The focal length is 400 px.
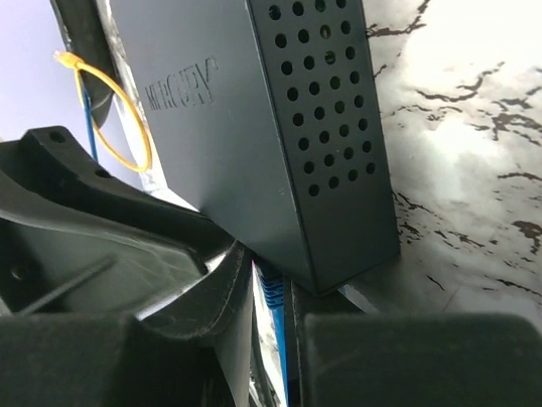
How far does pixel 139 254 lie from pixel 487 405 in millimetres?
136

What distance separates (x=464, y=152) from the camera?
0.226ft

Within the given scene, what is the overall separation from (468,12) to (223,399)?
7.7cm

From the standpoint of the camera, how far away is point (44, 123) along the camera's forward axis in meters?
0.597

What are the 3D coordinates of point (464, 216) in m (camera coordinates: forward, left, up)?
(0.074, -0.037, -0.002)

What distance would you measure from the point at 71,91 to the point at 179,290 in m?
0.563

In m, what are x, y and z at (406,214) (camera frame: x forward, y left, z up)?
(0.089, -0.031, -0.002)

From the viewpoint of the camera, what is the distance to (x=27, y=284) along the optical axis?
0.546 ft

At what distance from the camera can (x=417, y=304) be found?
0.097 m

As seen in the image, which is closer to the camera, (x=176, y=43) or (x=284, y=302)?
(x=284, y=302)

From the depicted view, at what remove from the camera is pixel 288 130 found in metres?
0.077

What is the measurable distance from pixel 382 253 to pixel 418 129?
0.102 feet

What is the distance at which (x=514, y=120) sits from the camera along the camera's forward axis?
2.31 inches

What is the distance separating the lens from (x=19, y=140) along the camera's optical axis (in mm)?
199

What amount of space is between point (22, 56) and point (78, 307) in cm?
54.8

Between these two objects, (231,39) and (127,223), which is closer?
(231,39)

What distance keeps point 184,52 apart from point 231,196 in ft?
0.140

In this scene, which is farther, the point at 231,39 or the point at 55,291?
the point at 55,291

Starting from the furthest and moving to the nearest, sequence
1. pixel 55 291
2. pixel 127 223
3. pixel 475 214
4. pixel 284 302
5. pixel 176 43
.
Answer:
pixel 127 223, pixel 55 291, pixel 176 43, pixel 284 302, pixel 475 214

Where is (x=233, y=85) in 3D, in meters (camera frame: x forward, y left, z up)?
(0.087, 0.008, 0.026)

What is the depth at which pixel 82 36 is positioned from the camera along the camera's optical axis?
41.6cm

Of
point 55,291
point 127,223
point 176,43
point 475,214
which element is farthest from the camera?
point 127,223

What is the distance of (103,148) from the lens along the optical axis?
0.612 metres
